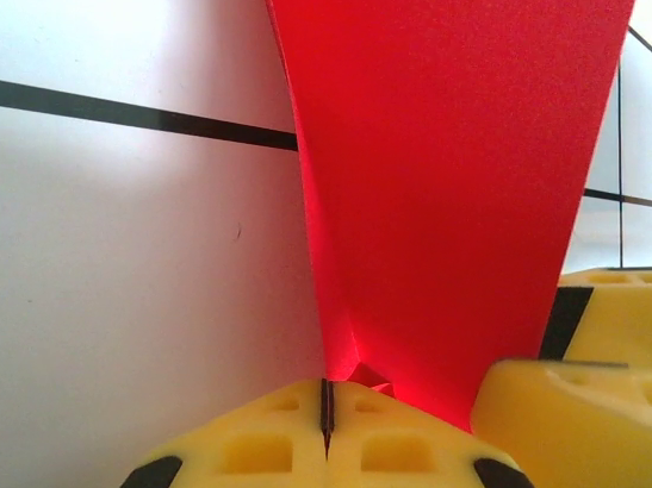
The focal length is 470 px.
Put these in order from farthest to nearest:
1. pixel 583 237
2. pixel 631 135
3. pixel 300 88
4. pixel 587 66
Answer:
pixel 631 135
pixel 583 237
pixel 300 88
pixel 587 66

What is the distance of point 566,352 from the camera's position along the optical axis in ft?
0.399

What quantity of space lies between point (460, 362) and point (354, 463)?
4.8 cm

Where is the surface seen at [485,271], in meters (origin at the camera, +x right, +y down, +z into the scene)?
(0.031, 0.005, 0.093)

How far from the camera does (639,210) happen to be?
0.925 feet

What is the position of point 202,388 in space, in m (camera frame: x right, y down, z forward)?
(-0.025, 0.029, 0.093)

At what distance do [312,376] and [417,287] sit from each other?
3.4 cm

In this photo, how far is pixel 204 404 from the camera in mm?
94

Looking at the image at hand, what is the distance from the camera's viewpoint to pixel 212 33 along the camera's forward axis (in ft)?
0.310

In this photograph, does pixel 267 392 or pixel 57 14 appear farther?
pixel 267 392

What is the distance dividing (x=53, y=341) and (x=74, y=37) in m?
0.051

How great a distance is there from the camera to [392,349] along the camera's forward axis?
11.3 centimetres

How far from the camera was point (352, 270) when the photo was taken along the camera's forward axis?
4.18 inches

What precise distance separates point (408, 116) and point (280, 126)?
0.033 m

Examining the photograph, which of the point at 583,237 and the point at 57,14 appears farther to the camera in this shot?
the point at 583,237

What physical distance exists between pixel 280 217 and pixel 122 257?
3.6cm

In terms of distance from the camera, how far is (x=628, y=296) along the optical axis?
11.8 cm

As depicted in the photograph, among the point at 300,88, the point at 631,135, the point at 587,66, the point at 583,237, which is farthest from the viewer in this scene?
the point at 631,135

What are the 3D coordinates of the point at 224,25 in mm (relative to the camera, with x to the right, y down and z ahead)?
(-21, -45, 96)

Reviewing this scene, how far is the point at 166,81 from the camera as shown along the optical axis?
8.8cm

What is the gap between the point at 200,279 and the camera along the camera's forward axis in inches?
3.67

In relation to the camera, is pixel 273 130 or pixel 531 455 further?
pixel 273 130

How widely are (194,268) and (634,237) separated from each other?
0.277m
